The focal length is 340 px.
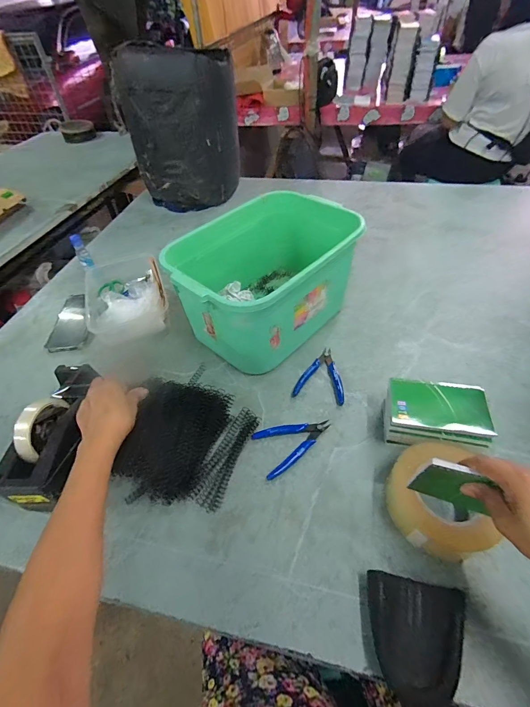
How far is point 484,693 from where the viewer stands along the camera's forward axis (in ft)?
1.130

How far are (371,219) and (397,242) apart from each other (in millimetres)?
135

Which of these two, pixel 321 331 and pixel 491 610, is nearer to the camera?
pixel 491 610

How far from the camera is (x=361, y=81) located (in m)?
2.061

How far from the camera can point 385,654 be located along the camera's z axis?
1.162ft

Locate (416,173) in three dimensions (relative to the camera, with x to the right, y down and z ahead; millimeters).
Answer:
(1059, -1262, 2354)

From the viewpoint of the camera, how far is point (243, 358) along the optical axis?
23.70 inches

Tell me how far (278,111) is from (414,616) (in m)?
2.272

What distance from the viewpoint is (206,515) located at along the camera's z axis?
467mm

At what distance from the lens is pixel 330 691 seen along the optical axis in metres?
0.467

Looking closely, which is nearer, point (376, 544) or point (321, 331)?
point (376, 544)

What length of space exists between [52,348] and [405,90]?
2118mm

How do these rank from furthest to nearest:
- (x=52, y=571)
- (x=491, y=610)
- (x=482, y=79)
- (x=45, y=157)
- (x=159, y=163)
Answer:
(x=45, y=157) → (x=482, y=79) → (x=159, y=163) → (x=491, y=610) → (x=52, y=571)

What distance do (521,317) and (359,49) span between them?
219.0cm

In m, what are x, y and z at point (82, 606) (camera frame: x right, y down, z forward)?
(-0.160, 0.221, 0.294)

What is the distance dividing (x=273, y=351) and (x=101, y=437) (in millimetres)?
298

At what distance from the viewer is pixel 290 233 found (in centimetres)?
73.7

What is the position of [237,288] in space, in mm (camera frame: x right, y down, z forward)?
(-54, -131, 672)

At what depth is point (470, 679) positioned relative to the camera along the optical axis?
1.155 ft

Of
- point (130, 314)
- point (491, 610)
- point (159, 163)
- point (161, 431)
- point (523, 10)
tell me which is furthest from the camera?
point (523, 10)

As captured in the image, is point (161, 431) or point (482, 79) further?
point (482, 79)

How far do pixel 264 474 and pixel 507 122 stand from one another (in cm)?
184.5

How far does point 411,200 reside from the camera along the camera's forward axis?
3.476 ft
